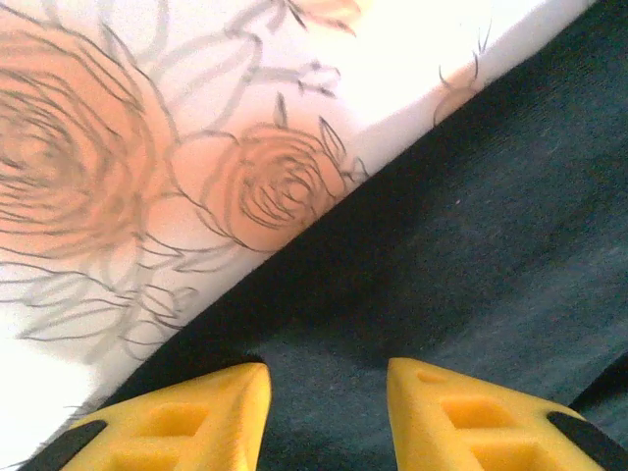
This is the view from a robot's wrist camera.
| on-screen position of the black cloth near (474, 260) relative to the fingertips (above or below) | above |
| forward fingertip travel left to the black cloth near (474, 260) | 14 mm |
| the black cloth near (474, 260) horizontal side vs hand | right |
